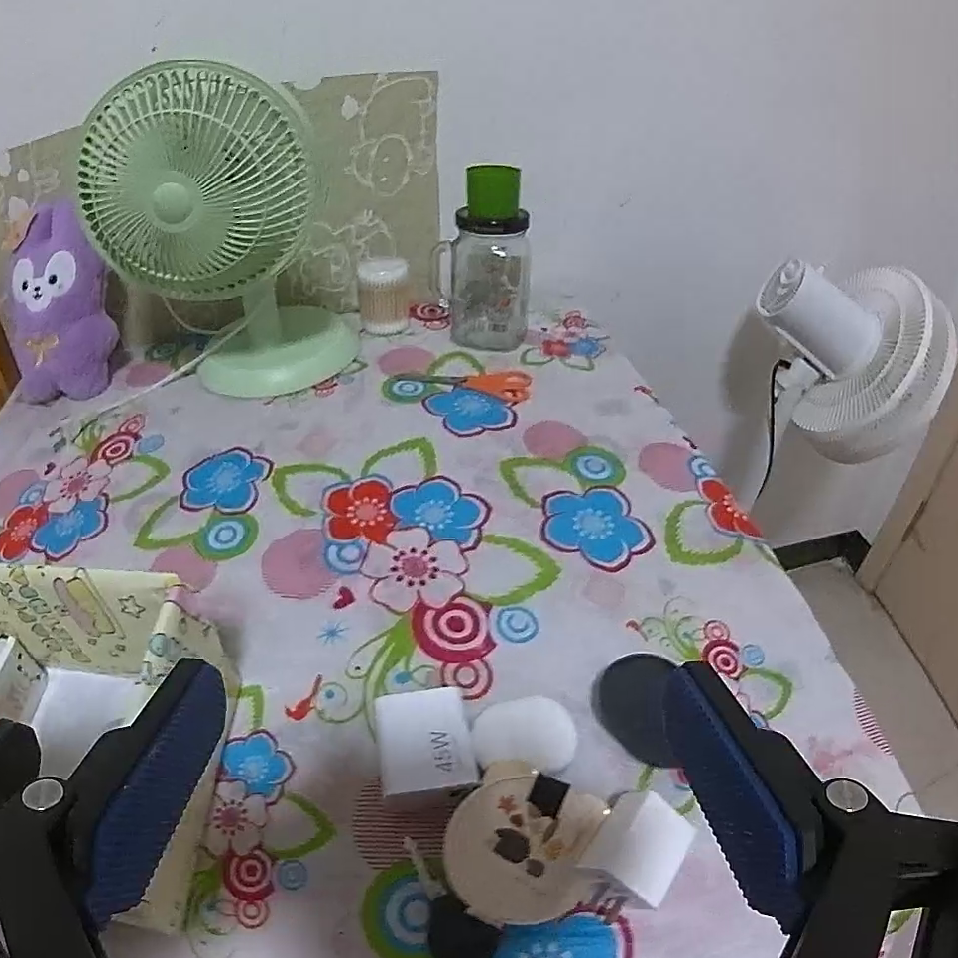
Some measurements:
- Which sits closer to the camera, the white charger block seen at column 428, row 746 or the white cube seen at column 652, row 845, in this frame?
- the white cube
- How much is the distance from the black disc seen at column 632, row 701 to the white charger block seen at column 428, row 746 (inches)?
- 4 in
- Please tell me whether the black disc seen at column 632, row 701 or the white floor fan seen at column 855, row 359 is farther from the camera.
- the white floor fan
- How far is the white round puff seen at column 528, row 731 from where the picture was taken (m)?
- 0.29 m
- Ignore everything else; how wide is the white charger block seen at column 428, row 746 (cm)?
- 5 cm
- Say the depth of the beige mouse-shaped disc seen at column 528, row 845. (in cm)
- 25 cm
